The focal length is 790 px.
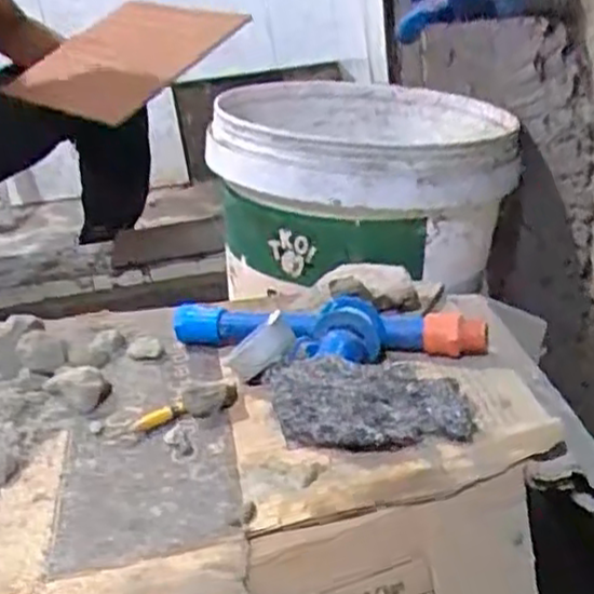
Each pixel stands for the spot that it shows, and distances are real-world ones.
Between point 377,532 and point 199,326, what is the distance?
0.707 feet

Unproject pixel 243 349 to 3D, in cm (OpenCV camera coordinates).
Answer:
(-3.4, 3.3, 50.2)

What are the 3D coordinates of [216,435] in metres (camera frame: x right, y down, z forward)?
(-0.046, 0.079, 0.451)

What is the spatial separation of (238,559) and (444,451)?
0.116 metres

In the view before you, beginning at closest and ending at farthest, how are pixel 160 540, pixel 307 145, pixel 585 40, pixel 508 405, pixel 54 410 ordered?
pixel 160 540
pixel 508 405
pixel 54 410
pixel 585 40
pixel 307 145

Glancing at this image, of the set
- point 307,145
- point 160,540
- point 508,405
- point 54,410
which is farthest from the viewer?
point 307,145

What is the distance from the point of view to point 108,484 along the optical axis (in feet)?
1.416

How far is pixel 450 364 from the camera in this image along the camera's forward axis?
19.15 inches

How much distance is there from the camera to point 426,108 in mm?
906

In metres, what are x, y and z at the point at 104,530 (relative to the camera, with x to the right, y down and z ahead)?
(-0.096, 0.117, 0.396)

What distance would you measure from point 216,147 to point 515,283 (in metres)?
0.325

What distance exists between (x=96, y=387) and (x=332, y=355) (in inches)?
6.18

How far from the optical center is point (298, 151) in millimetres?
703

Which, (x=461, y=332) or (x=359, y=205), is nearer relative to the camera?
(x=461, y=332)

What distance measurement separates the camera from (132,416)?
0.475 metres

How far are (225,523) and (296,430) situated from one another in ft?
0.242

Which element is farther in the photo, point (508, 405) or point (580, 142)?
point (580, 142)

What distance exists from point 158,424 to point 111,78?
80.1 cm

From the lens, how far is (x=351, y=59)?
2407 millimetres

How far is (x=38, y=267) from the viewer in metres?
1.284

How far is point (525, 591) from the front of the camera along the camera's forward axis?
1.367 feet

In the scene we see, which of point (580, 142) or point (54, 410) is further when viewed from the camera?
point (580, 142)

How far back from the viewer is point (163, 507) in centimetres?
40.5
